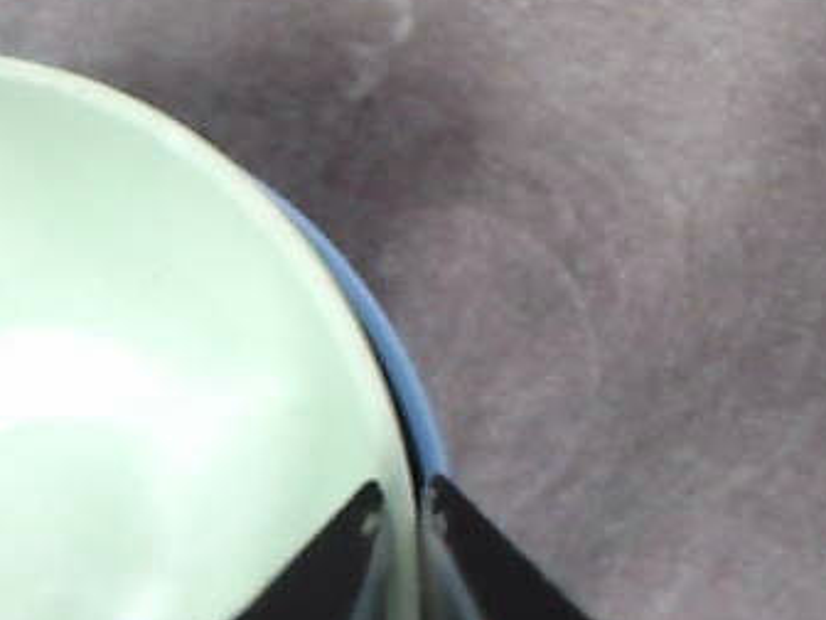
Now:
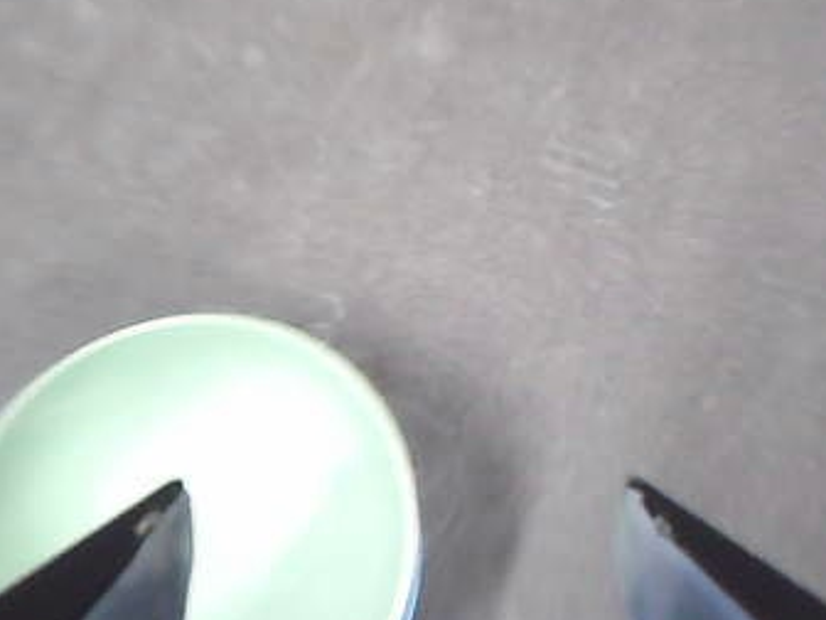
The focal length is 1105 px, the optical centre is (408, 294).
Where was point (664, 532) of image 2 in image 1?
on the gripper
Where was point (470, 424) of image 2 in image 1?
[630, 286]
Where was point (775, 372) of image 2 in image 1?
out of view
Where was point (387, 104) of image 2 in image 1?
out of view
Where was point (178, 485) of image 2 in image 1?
on the gripper
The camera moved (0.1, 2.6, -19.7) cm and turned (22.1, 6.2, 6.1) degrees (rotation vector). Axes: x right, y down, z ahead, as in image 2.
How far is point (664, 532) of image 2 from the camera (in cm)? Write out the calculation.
Same point in image 1: it moves with the camera, so can't triangulate
Depth by eye: about 11.4 cm
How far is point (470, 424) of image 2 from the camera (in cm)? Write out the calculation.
Same point in image 1: (630, 286)
Lens distortion: small
Corrected for the turn = (630, 286) rotated by (-22.1, -6.2, -6.1) degrees = (539, 710)
Disparity in y = 710 - 424 = 286 px
Pixels from centre = 710 - 294 = 416 px
Depth = (focal length * move down - pixels from centre * move ahead) / disparity = (1105 * 2.6 - 416 * (-19.7)) / 286 = (2873 - (-8195.2)) / 286 = 11068.2 / 286 = 38.7 cm
